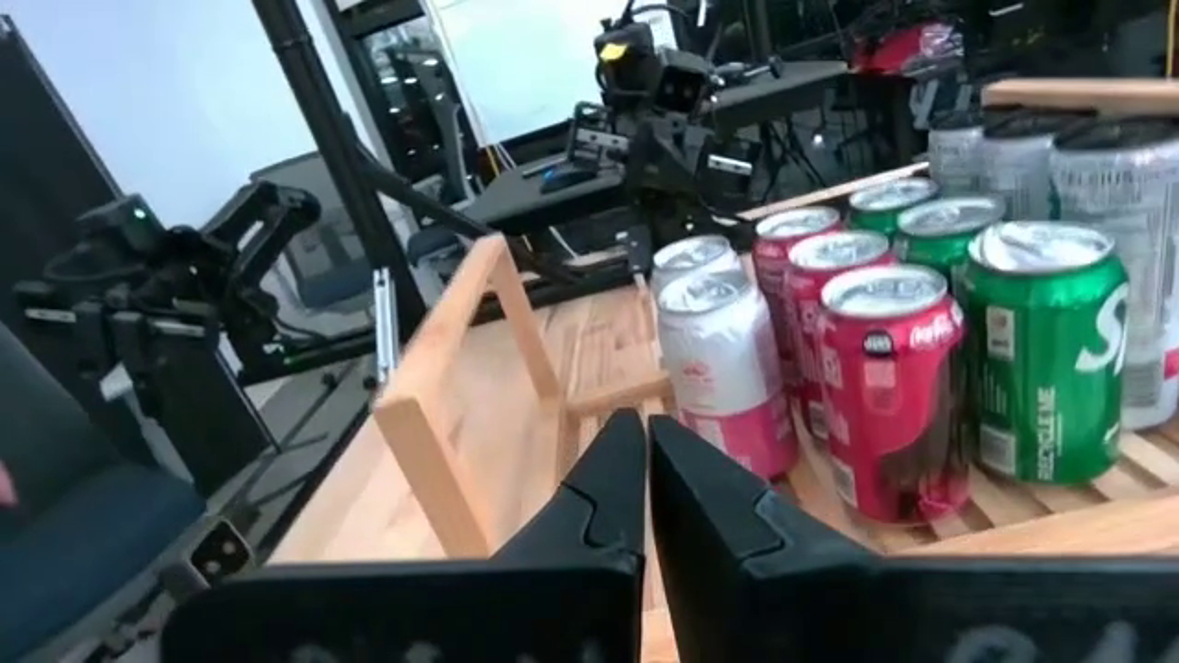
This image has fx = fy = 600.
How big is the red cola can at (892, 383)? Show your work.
Real size ≈ 13.0 cm
Endpoints: (889, 266), (897, 523)
Size in pixels = √((897 - 889)² + (523 - 266)²) = 257 px
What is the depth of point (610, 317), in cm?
68.7
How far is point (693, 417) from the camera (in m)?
0.349
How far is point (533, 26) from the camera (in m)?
3.136
